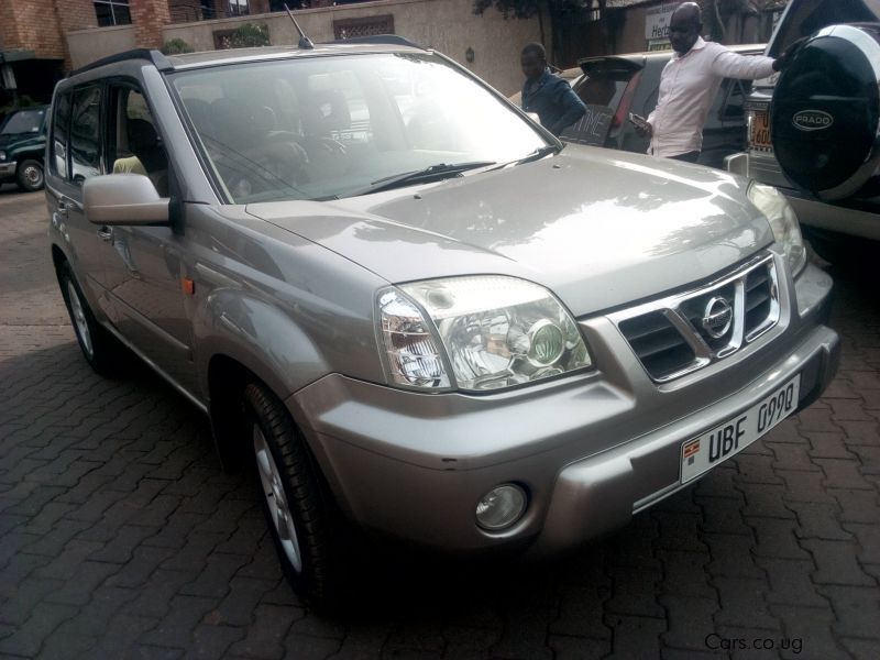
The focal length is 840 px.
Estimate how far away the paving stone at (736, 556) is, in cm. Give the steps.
Edge pixels: (704, 568), (761, 568)
Physical span ≈ 18.3 cm
Span in the image = 761 − 704 = 57 px
Distance = focal length × physical span ÷ span in the image = 840 × 18.3 ÷ 57 = 269.7 cm
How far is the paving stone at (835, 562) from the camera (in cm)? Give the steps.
Edge pixels: (802, 547), (879, 550)
Physical span ≈ 24.3 cm
Span in the image = √((879 − 802)² + (550 − 547)²) = 77 px
Distance = focal length × physical span ÷ span in the image = 840 × 24.3 ÷ 77 = 265.1 cm
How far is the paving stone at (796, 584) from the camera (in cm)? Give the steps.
Edge pixels: (765, 599), (824, 599)
Physical span ≈ 17.8 cm
Span in the image = 824 − 765 = 59 px
Distance = focal length × physical span ÷ span in the image = 840 × 17.8 ÷ 59 = 253.4 cm
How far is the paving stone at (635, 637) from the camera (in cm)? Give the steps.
Edge pixels: (611, 643), (662, 643)
Physical span ≈ 14.6 cm
Span in the image = 662 − 611 = 51 px
Distance = focal length × physical span ÷ span in the image = 840 × 14.6 ÷ 51 = 240.5 cm
